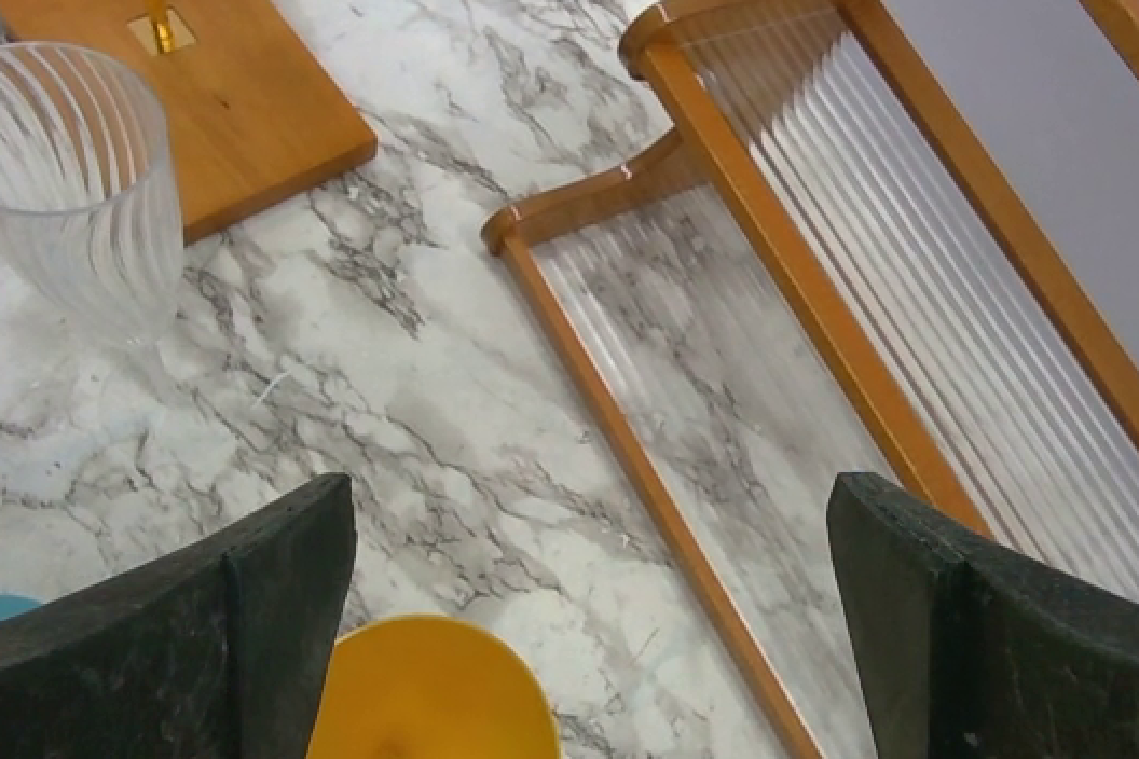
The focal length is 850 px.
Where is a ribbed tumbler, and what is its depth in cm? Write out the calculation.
Pixel: (57, 175)
Opposite edges: (61, 44), (61, 307)
Size in pixels = 307 - 44 = 263 px
Real size ~ 7.7 cm
Depth = focal length * real size / size in pixels = 850 * 7.7 / 263 = 24.9 cm
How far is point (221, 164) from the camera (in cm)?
42.4
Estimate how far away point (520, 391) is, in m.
0.454
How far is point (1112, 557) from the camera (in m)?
0.542
